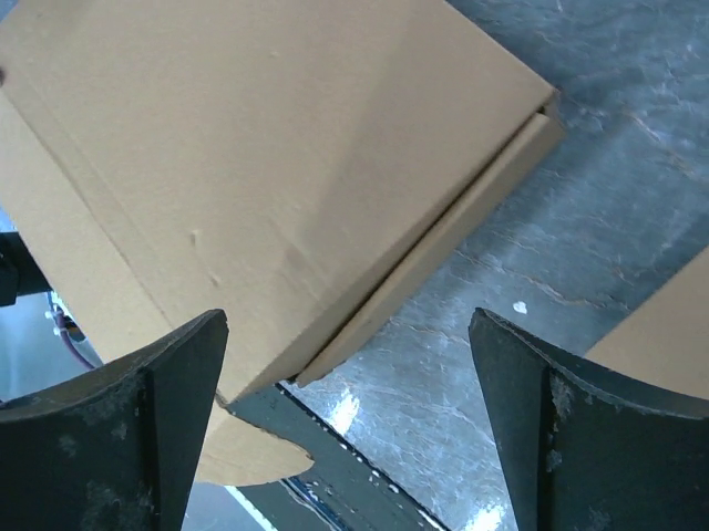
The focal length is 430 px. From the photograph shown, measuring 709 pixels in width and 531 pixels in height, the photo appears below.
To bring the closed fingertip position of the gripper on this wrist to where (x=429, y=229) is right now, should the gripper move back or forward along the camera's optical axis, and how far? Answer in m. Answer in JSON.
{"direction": "forward", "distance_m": 0.038}

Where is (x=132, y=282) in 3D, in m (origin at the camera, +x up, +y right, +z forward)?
(-0.008, -0.111, 0.217)

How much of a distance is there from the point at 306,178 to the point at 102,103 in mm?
125

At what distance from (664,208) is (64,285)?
0.299m

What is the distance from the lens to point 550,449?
9.2 cm

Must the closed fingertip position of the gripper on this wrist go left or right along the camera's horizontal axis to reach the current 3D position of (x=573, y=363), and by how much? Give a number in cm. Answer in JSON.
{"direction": "right", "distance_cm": 5.1}

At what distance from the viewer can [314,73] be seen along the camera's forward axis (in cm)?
19.5

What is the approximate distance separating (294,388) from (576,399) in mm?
270

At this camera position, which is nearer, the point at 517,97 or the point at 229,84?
the point at 517,97

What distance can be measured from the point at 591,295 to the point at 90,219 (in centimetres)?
25.9

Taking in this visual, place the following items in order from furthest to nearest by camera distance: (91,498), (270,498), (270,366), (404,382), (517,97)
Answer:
(270,498)
(404,382)
(270,366)
(517,97)
(91,498)

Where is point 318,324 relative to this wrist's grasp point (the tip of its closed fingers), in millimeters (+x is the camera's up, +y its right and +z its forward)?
(-8, -13, 44)

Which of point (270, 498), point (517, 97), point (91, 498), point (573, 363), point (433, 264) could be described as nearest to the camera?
point (91, 498)

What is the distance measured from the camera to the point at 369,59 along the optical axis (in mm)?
188

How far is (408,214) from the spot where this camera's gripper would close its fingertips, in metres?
0.056

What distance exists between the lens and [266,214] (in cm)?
19.7

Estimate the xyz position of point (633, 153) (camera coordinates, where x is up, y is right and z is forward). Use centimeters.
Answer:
(5.2, 12.8, 19.5)

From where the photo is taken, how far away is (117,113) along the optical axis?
8.75 inches

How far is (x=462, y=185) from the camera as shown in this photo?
17.6 cm

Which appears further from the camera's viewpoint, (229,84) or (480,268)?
(480,268)

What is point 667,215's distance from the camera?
0.192 meters

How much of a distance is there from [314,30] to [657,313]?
0.195 metres

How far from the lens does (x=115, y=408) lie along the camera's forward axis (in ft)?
0.265

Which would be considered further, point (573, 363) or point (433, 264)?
point (433, 264)

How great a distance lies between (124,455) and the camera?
83 mm

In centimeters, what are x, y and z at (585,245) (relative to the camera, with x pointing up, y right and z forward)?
(1.0, 11.4, 21.1)

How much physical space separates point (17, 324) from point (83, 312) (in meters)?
0.471
